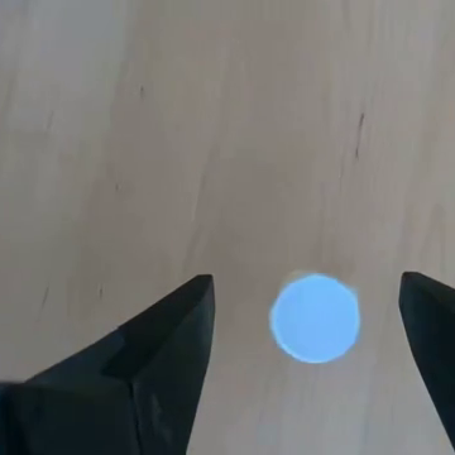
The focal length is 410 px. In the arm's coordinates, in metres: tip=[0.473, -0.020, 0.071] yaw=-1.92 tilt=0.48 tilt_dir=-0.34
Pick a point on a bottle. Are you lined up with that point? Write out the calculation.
Bottle: pixel (314, 320)
Where the gripper would land: (310, 290)
Error right in the picture ~ 0.001 m
Error up in the picture ~ -0.009 m
Picture right, in the arm's axes = (cos(yaw), sin(yaw)) = (cos(-1.92), sin(-1.92)) = (-0.342, -0.940)
Picture up, in the arm's axes = (-sin(yaw), cos(yaw)) = (0.940, -0.342)
Move = error right * picture right + error up * picture up = 0.001 * (-0.342, -0.940) + (-0.009) * (0.940, -0.342) = (-0.009, 0.002) m
New position = tip + move = (0.473, -0.020) + (-0.009, 0.002) = (0.464, -0.018) m
Length of the move = sqrt((-0.009)**2 + 0.002**2) = 0.009 m
Lined up (within 0.02 m)? 0.009 < 0.02, so yes
